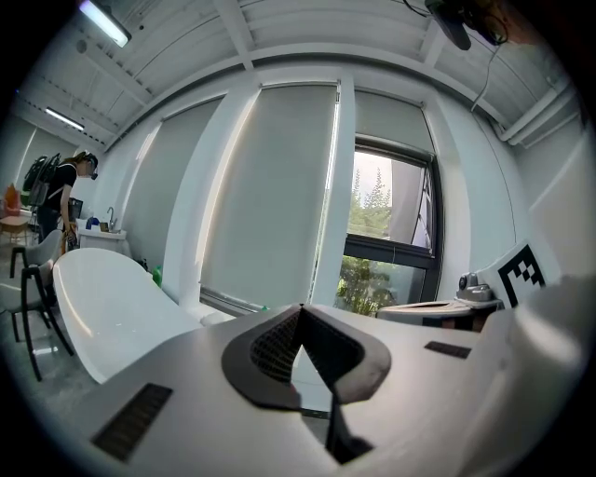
1. what is distance of point (330,123) to the camera
1) 33 inches
2) 19 inches
1
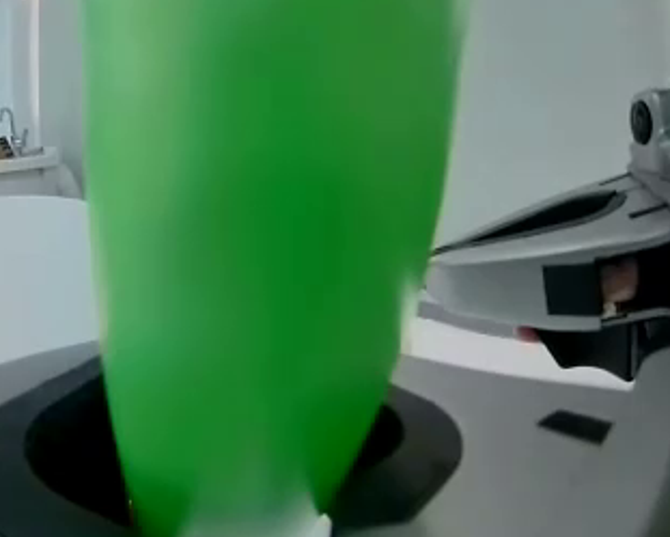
2. what is distance of point (9,339) to the camera
1) 31 inches
2) 6 inches
3) 67 inches
4) 14 inches
4
